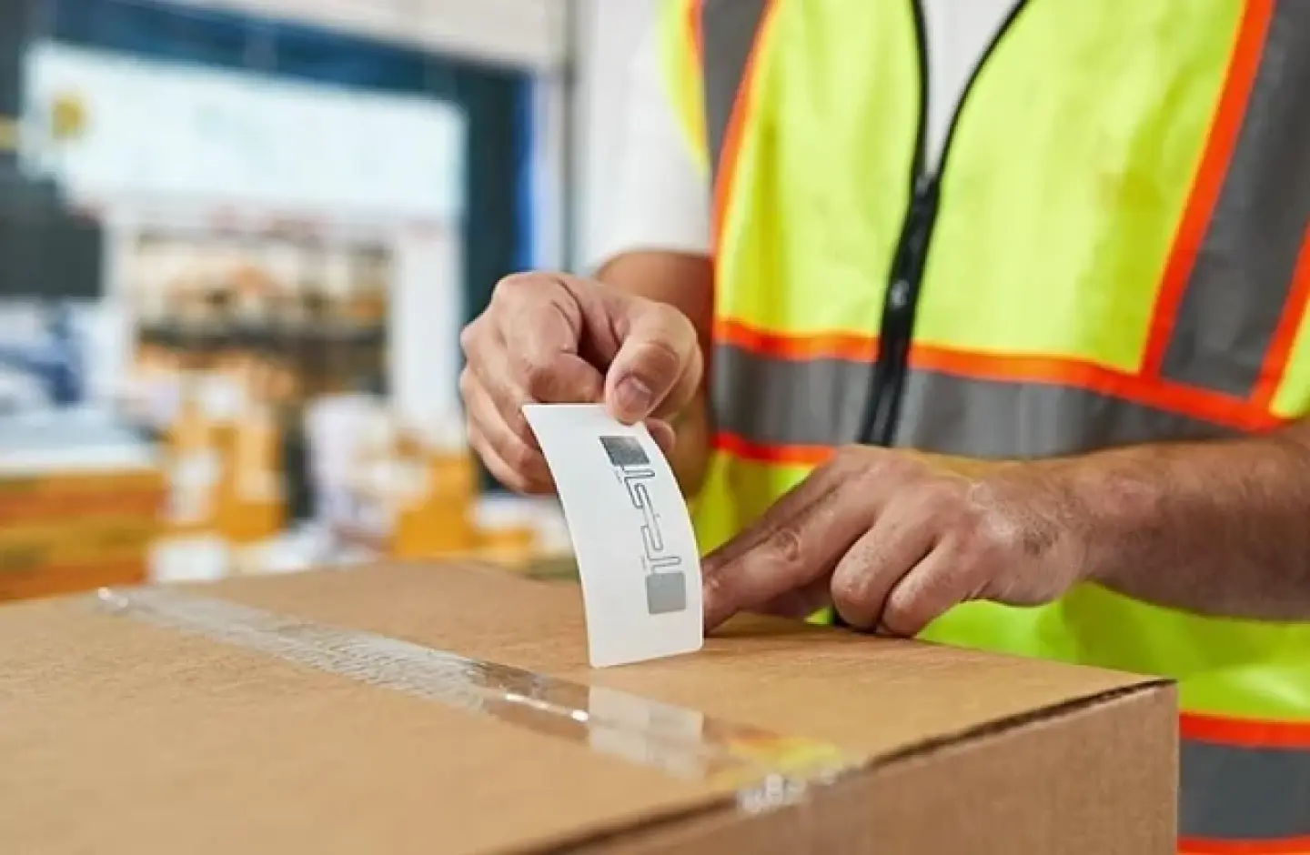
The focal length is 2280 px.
Q: How far back from the lens is pixel (702, 448)?
A: 128.3 cm
Q: How far is the clear packing tape at (515, 698) away from the white adhesive label at (622, 533)?
A: 9.7 cm
Q: Is pixel (625, 269) further away from the camera than the clear packing tape?
A: yes
Q: Which would the camera see as farther away: pixel (729, 150) or pixel (1042, 564)?
A: pixel (729, 150)
Q: Has the white adhesive label got more than 200 cm of space between it and the camera?
A: no
Q: How far is it from pixel (1042, 564) over to pixel (625, 269)?
A: 43.1 cm
